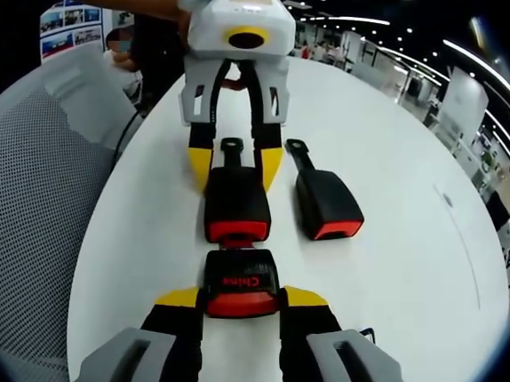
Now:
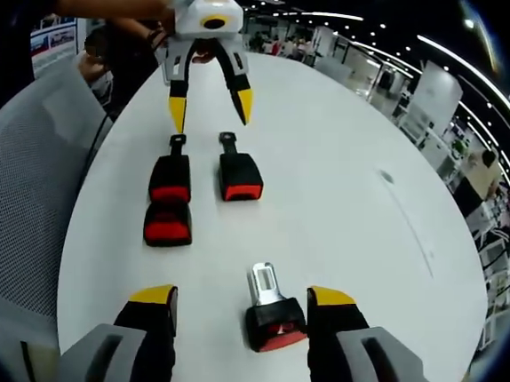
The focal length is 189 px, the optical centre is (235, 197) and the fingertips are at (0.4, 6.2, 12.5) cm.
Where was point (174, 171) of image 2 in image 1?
[238, 194]
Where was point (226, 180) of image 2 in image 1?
[319, 215]
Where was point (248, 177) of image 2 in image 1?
[345, 210]
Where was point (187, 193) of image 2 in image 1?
[266, 229]
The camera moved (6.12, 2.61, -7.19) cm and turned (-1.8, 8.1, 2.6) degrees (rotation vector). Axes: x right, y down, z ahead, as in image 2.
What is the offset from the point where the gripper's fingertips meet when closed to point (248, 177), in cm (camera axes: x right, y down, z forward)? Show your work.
In image 1: (345, 210)
Lens distortion: too large to triangulate
Depth by eye: about 23.2 cm
Right of the camera = (x - centre x) * depth / focal length = (248 - 235) * 23.2 / 189 = 1.6 cm
Down from the camera = (y - centre y) * depth / focal length = (177 - 197) * 23.2 / 189 = -2.5 cm
From the fingertips = (right, down, depth) - fingertips = (1.6, -2.5, 23.2) - (0.4, 6.2, 12.5) = (1.2, -8.7, 10.7) cm
Is that point where the fingertips would close? no
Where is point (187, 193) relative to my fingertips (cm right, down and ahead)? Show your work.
In image 1: (266, 229)
Lens distortion: small
Without the rotation = (266, 229) rotated by (1.8, -8.1, -2.6) degrees = (240, 222)
Disparity in x = 240 - 187 = 53 px
Pixels from centre = 240 - 235 = 5 px
Depth = (focal length * move right - pixels from centre * move ahead) / disparity = (189 * 6.12 - 5 * (-7.19)) / 53 = (1156.68 - (-35.95)) / 53 = 1192.63 / 53 = 22.5 cm
Right of the camera: about -5.9 cm
Down from the camera: about -0.5 cm
From the fingertips = (right, down, depth) - fingertips = (-5.9, -0.5, 22.5) - (0.4, 6.2, 12.5) = (-6.3, -6.7, 10.0) cm
Is that point where the fingertips would close? no
